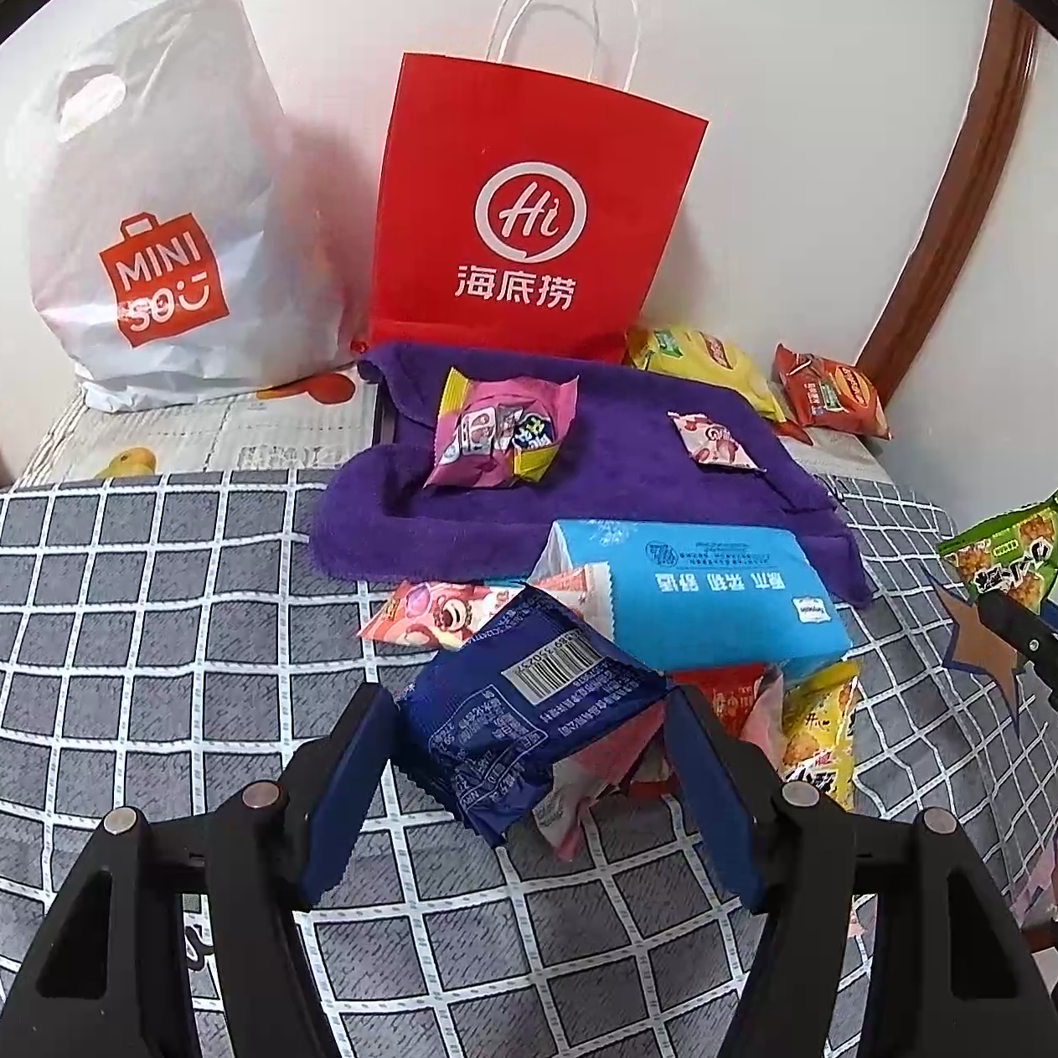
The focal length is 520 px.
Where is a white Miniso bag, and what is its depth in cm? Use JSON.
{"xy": [177, 282], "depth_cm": 25.4}
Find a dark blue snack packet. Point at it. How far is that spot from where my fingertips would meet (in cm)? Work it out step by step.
Where the fingertips would meet: at (527, 694), depth ~ 13.1 cm
Dark blue snack packet: at (535, 687), depth ~ 11.4 cm
Ahead = object depth - fingertip depth = 11.4 - 13.1 = -1.7 cm
Right of the fingertips ~ 0.2 cm
Down from the fingertips ~ -0.6 cm
Straight-line distance = sqrt(ahead**2 + right**2 + down**2) = sqrt((-1.7)**2 + 0.2**2 + (-0.6)**2) = 1.8 cm
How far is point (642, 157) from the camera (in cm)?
28.9
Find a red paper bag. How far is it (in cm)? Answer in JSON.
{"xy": [530, 195], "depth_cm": 30.9}
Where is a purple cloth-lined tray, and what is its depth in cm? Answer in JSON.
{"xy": [623, 464], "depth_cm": 37.8}
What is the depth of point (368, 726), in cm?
9.4
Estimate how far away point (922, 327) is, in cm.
52.1
